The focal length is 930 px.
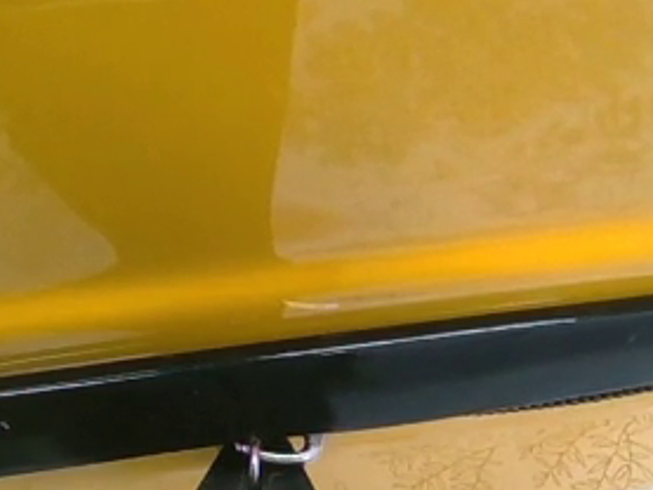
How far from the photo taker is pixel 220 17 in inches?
3.22

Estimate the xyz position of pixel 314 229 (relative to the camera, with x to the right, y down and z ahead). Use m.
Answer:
(-0.001, -0.002, 0.107)

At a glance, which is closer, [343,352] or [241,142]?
[241,142]

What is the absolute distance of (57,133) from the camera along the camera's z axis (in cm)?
8.8

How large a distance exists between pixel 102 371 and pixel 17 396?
1.1 centimetres

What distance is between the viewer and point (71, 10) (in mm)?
78

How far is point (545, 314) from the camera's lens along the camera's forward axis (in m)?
0.12

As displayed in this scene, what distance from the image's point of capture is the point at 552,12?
0.297 feet

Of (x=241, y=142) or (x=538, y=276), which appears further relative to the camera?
(x=538, y=276)

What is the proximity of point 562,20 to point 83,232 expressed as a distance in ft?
0.17

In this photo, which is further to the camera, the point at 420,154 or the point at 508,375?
the point at 508,375

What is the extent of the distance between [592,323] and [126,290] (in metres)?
0.06

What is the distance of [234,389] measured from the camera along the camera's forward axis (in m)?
0.12

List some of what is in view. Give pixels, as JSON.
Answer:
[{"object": "small metal ring", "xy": [279, 451]}]

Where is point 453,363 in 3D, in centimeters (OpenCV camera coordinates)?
(1.7, 1.6, 12.3)

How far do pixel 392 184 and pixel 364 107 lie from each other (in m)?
0.01

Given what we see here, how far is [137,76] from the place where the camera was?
0.09m

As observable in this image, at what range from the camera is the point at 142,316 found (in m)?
0.11
